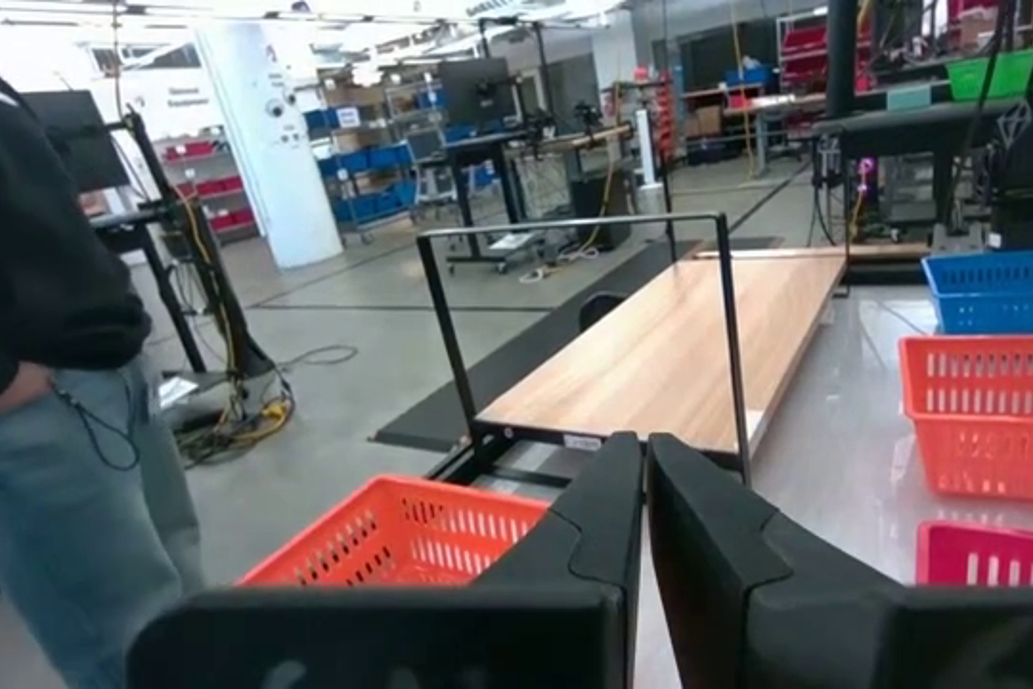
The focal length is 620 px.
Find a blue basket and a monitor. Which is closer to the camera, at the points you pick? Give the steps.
Blue basket: at (1030, 305), depth: about 48.2 cm
Monitor: at (477, 85), depth: about 336.9 cm
Comparison: 48.2 < 336.9
Answer: blue basket
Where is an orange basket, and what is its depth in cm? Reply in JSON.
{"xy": [417, 533], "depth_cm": 36.0}
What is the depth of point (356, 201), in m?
4.153
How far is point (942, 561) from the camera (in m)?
0.288
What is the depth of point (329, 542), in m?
0.332
